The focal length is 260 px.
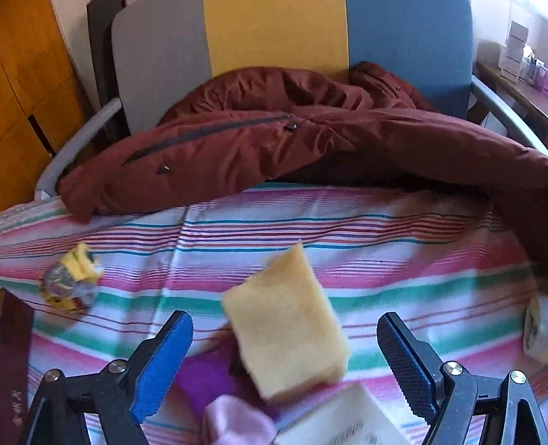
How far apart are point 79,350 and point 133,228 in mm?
138

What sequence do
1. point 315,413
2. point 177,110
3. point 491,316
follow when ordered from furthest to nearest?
1. point 177,110
2. point 491,316
3. point 315,413

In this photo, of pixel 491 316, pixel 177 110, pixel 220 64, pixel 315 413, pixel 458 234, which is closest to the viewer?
pixel 315 413

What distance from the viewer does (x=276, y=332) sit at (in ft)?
0.41

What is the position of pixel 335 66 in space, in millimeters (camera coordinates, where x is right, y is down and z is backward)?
(155, -409, -567)

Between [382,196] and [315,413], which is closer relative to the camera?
[315,413]

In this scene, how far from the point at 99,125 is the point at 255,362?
87.0 cm

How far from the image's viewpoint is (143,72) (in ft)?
2.12

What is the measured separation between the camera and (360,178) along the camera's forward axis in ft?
0.76

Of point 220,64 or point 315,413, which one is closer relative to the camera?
point 315,413

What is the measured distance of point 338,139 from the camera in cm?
20.5

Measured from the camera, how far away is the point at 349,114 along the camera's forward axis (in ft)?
0.69

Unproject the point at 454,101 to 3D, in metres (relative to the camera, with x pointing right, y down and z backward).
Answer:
(0.501, -0.356, -0.533)

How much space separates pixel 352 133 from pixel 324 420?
0.662ft

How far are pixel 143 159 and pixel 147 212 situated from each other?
62 millimetres

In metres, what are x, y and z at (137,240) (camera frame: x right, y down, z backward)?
(-0.140, 0.016, -0.236)

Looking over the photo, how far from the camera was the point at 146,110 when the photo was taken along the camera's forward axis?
0.74m

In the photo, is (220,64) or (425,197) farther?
(220,64)

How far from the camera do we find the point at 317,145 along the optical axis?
0.21 metres

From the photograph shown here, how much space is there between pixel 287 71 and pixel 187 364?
34.3 centimetres

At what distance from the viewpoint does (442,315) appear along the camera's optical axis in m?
0.15

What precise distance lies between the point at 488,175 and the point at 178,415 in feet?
0.99

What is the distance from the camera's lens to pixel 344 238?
0.20 meters
